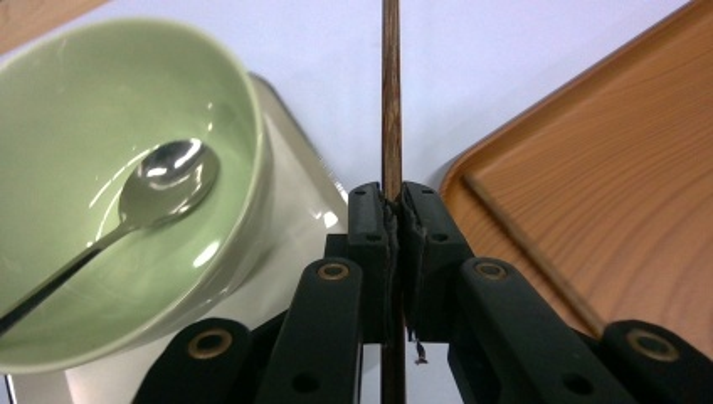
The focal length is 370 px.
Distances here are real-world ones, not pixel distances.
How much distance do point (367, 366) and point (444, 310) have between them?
0.238 feet

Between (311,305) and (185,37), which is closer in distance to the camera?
(311,305)

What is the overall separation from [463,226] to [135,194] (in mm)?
143

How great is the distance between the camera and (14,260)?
0.135m

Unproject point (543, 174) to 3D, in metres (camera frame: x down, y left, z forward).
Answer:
(-0.013, -0.084, 0.164)

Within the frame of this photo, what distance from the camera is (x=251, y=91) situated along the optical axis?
0.117 m

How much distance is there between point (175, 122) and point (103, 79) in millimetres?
32

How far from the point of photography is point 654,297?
0.460ft

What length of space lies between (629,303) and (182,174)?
0.639 ft

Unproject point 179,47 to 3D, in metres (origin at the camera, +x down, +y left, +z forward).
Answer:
(-0.059, 0.068, 0.138)

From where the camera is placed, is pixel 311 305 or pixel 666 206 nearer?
pixel 311 305

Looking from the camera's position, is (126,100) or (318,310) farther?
(126,100)

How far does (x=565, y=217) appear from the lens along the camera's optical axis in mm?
155

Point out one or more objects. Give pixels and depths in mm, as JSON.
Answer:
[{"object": "white square dish", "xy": [295, 180], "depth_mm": 177}]

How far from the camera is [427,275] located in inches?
3.09

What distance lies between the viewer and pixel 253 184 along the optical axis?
0.344 ft

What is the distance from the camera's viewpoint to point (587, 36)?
0.633ft

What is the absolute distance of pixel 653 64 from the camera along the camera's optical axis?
178mm
